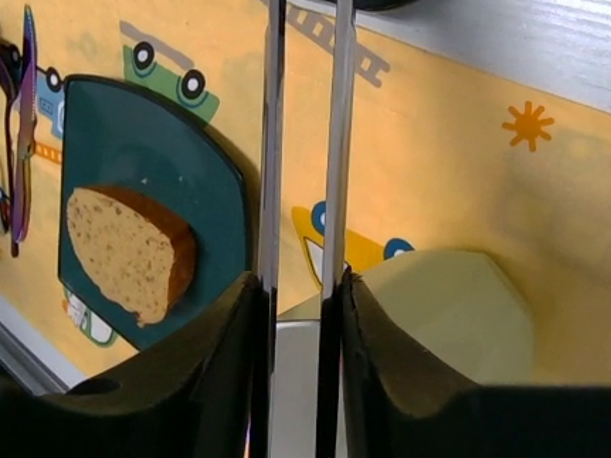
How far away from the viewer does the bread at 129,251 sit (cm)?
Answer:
35.8 cm
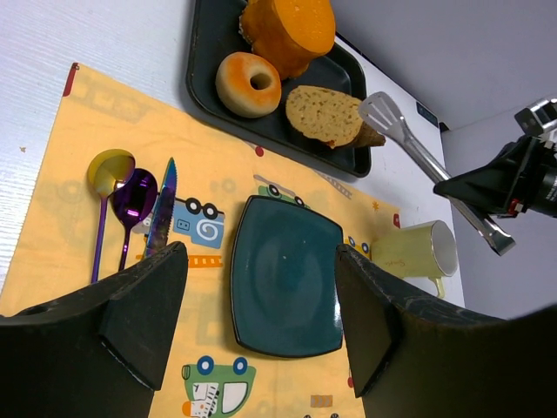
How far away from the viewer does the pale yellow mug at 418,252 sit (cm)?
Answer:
49.0 cm
